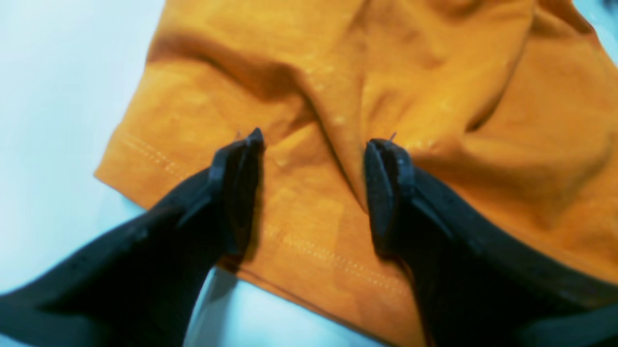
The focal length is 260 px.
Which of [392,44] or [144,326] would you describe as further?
[392,44]

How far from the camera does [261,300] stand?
11.2 centimetres

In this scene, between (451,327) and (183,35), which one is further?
(183,35)

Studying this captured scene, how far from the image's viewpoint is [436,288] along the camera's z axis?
72 millimetres

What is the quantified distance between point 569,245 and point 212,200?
142 mm

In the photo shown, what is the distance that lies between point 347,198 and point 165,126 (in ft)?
0.28

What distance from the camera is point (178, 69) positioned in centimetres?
12.0

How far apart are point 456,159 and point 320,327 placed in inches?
3.51

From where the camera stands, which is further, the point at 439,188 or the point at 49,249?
the point at 49,249

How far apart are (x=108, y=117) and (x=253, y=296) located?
0.384 feet

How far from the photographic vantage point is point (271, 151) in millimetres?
114

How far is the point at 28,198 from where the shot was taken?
12.3 cm

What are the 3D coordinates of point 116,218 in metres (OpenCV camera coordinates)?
(-0.092, 0.019, 0.121)

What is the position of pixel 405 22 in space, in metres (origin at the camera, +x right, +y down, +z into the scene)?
(0.044, -0.074, 0.126)

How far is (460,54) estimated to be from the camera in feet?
0.42

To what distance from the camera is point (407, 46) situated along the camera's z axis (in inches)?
4.98

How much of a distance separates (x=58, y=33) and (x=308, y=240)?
0.19 m

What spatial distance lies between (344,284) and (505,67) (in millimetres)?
122

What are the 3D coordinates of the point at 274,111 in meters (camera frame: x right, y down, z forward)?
(-0.018, -0.029, 0.119)

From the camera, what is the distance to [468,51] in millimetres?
128

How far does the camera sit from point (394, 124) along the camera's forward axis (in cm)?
11.8
